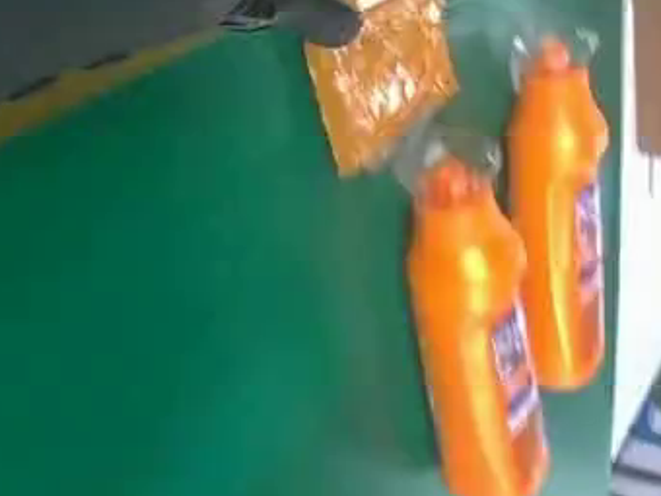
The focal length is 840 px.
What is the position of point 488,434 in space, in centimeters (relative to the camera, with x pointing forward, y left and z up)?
(54.2, -10.5, -12.2)

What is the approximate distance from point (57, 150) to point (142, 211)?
4.8cm

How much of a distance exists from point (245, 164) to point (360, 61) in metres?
0.094

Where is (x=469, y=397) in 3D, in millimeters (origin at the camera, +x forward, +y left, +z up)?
(532, -90, -96)

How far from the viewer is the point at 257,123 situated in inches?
16.21

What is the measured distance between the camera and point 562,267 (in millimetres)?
604

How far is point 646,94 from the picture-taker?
0.868 metres

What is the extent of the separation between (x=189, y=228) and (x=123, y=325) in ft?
0.166

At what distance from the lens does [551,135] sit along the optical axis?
22.82 inches

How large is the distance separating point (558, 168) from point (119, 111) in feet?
1.122

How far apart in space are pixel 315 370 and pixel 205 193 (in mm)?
148

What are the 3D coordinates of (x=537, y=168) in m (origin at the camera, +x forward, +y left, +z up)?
(0.589, -0.151, 0.058)

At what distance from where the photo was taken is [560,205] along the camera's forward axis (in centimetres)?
59.4

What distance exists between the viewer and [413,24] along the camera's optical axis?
48.6cm

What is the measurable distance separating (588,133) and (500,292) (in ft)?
0.518

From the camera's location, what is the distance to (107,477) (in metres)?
0.383

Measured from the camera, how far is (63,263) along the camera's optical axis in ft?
1.129

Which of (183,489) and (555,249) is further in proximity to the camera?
(555,249)

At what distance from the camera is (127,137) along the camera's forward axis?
13.90 inches

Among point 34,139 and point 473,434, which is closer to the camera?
point 34,139
